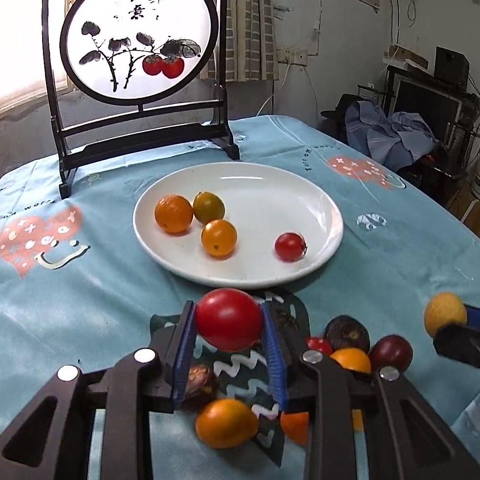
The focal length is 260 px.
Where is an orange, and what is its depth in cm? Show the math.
Position in the image: (172, 210)
Edge pixels: (160, 199), (187, 227)
Size in pixels = sqrt((187 - 160)^2 + (227 - 199)^2) = 39 px
True size: about 4.6 cm
Distance from the camera = focal length * true size / size in pixels = 260 * 4.6 / 39 = 30.7 cm
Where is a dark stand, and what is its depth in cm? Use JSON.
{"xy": [217, 131], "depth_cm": 52.2}
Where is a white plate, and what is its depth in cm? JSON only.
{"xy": [268, 201], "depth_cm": 37.1}
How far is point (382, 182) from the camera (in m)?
0.42
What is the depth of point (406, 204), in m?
0.37
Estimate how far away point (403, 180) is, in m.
0.46
